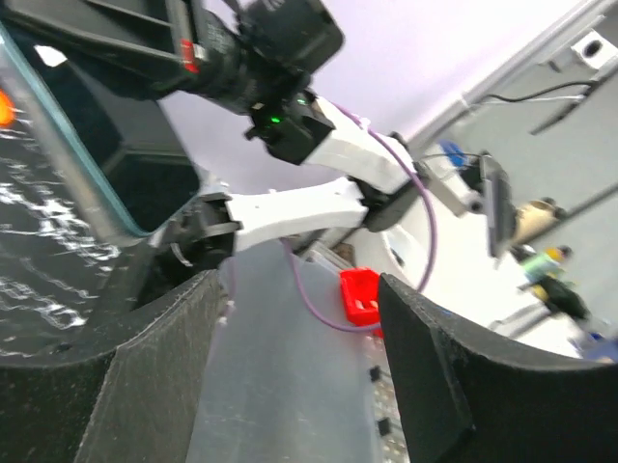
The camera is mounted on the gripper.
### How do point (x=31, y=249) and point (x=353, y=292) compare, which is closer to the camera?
point (x=31, y=249)

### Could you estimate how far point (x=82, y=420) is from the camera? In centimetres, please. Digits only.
5.8

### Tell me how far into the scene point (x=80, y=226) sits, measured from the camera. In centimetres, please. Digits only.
49.6

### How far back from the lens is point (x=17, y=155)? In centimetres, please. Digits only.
49.0

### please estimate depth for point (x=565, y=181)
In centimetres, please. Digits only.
269.0

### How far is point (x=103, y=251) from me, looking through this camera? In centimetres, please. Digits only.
50.0

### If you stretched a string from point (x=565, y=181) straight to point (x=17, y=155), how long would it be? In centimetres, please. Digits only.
317.2

